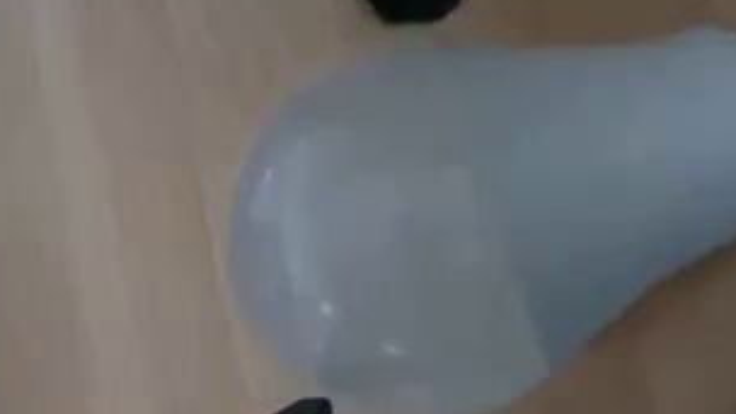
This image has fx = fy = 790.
the white lightbulb near <497, 219> distance to camera (millimeters):
127
the spot at <148, 148> to the spot at <587, 209> depth separation (millimeters):
78
the spot at <434, 238> camera depth (millimeters):
130
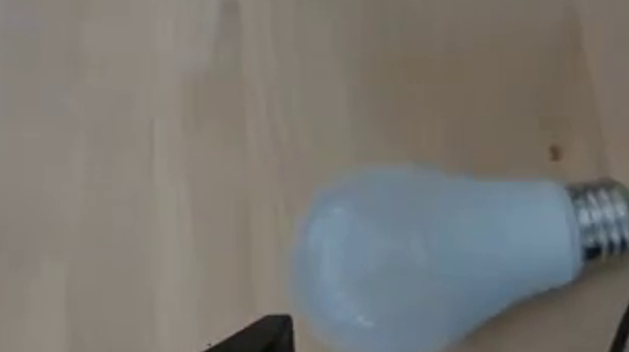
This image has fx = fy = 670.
the spot at <589, 242> distance to camera (millimeters):
189
the spot at <437, 25> to the lightbulb near <439, 260> depth separation (millimeters):
51
the spot at <1, 275> camera depth (millimeters):
316
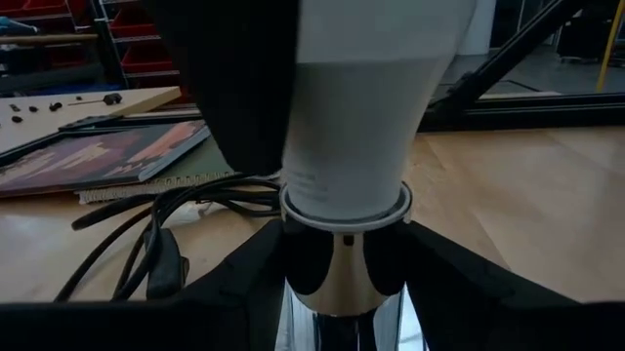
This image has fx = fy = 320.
the chrome post near <342, 284> distance to camera (millimeters):
89
the spot at <427, 172> to the spot at <476, 201> depth separation (millimeters):
46
the spot at <164, 164> camera depth (millimeters):
299
